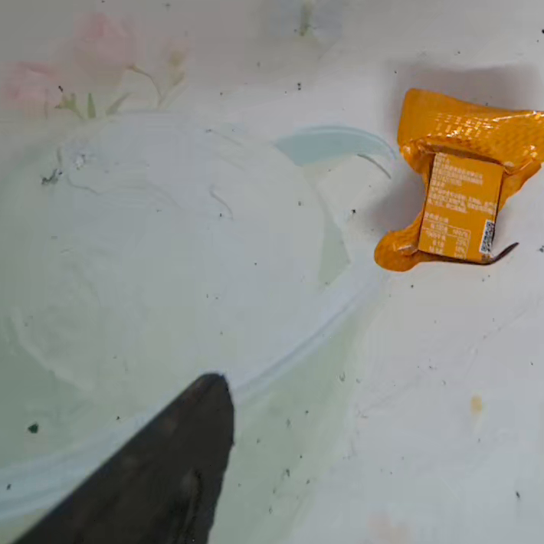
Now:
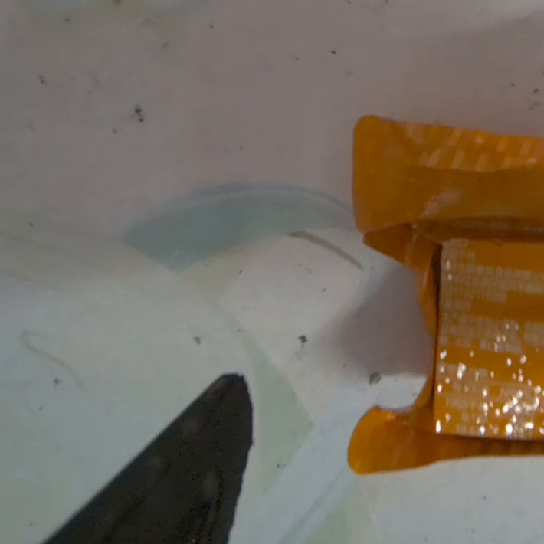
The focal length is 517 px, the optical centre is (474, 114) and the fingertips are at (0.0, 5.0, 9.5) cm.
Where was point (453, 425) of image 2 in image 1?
[427, 246]
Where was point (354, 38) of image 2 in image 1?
[406, 66]
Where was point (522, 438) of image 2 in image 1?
[460, 257]
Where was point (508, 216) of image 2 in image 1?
[467, 144]
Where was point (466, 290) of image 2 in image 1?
[443, 177]
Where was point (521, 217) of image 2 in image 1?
[473, 145]
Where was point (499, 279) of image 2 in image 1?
[459, 174]
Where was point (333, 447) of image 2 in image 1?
[359, 273]
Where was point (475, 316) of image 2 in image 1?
[445, 190]
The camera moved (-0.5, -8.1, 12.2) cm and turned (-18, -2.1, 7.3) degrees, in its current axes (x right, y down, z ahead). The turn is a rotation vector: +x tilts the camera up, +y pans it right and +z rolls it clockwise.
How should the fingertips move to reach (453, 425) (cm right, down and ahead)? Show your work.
Match in image 1: (427, 246)
Lens distortion: small
With the camera's turn undone = (427, 246) rotated by (18, 2.1, -7.3) degrees = (454, 85)
Shift in y = 85 - 425 = -340 px
Pixels from centre = 85 - 114 = -29 px
Depth = (focal length * move down - pixels from centre * move ahead) / shift = (517 * (-8.1) - (-29) * 12.2) / (-340) = (-4187.7 - (-353.8)) / (-340) = -3833.9 / (-340) = 11.3 cm
Right of the camera ~ -0.5 cm
Down from the camera ~ 6.4 cm
Offset = (right, down, depth) - fingertips = (-0.5, 6.4, 11.3) - (0.0, 5.0, 9.5) = (-0.5, 1.4, 1.8) cm
Is that point where the fingertips would close? no
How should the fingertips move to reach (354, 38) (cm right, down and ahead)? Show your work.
Match in image 1: (406, 66)
Lens distortion: small
With the camera's turn undone = (406, 66) rotated by (18, 2.1, -7.3) degrees = (404, -99)
Shift in y = -99 - 38 = -137 px
Pixels from centre = -99 - 114 = -213 px
Depth = (focal length * move down - pixels from centre * move ahead) / shift = (517 * (-8.1) - (-213) * 12.2) / (-137) = (-4187.7 - (-2598.6)) / (-137) = -1589.1 / (-137) = 11.6 cm
Right of the camera = (x - centre x) * depth / focal length = (354 - 474) * 11.6 / 517 = -2.7 cm
Down from the camera = (y - centre y) * depth / focal length = (38 - 114) * 11.6 / 517 = -1.7 cm
Offset = (right, down, depth) - fingertips = (-2.7, -1.7, 11.6) - (0.0, 5.0, 9.5) = (-2.7, -6.7, 2.1) cm
Is that point where the fingertips would close? no
